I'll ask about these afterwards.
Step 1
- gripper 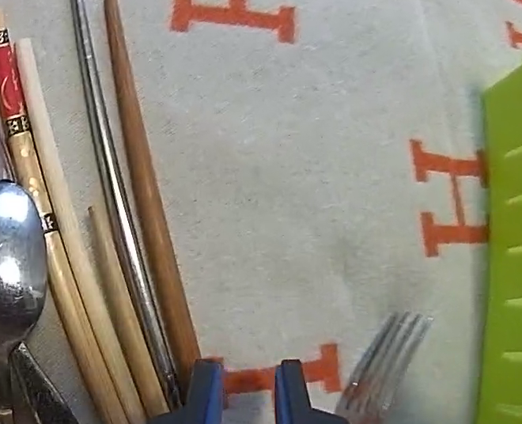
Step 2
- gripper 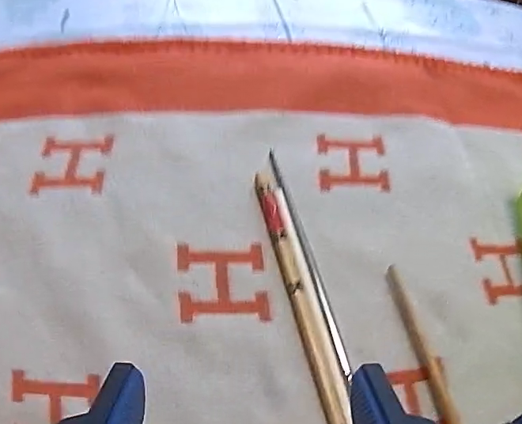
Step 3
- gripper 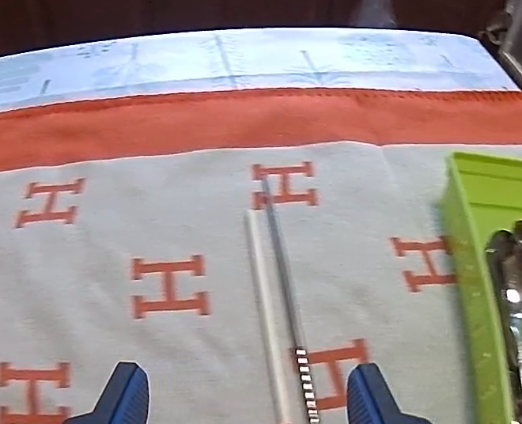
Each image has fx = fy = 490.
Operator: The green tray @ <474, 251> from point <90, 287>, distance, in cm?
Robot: It comes to 23.9 cm.
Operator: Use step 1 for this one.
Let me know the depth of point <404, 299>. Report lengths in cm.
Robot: It's about 17.9 cm away.
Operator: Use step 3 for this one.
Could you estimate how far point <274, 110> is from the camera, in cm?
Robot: Close to 41.5 cm.
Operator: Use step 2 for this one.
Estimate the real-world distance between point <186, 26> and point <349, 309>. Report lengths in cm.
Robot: Approximately 26.2 cm.
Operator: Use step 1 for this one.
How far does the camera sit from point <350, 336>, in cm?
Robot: About 16.8 cm from the camera.
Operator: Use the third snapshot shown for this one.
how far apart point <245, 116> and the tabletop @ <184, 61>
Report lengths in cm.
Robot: Somewhere around 12.0 cm.
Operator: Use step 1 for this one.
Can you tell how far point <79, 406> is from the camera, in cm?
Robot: About 13.0 cm.
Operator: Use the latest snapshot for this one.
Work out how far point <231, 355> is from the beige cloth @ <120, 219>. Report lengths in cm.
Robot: It comes to 12.7 cm.
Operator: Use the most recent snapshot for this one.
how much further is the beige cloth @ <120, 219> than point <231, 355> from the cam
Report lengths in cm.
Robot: The gap is 6.1 cm.
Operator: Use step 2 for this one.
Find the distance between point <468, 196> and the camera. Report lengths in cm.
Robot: Looks like 30.1 cm.
